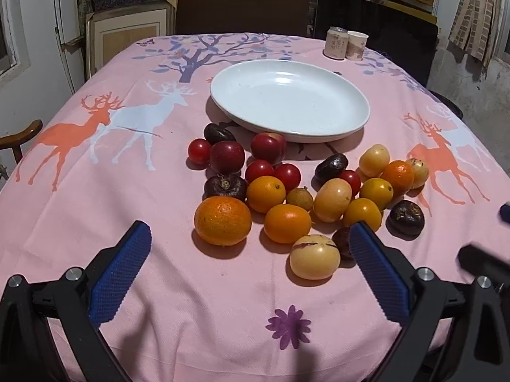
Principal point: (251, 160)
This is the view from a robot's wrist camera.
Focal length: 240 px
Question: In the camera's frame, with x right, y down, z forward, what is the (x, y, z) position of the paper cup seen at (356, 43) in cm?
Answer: 31.5, -33.2, 60.9

